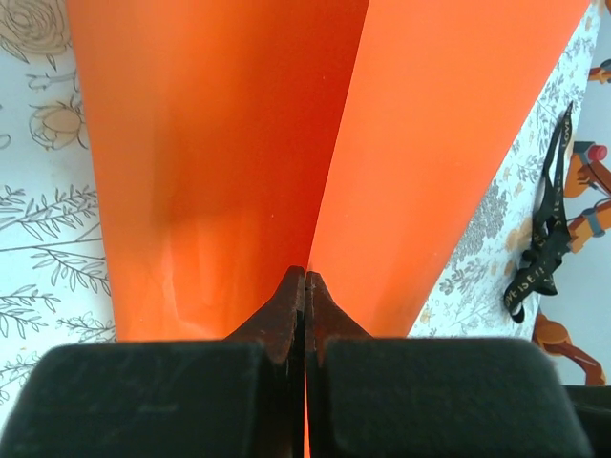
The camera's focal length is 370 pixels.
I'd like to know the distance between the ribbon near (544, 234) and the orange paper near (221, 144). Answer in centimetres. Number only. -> 50.7
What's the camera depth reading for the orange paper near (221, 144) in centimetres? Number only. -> 16.8
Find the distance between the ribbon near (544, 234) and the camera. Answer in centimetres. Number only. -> 51.1
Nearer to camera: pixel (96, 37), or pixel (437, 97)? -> pixel (96, 37)
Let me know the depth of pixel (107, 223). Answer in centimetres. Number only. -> 16.9
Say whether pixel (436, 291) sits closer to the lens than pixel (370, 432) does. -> no
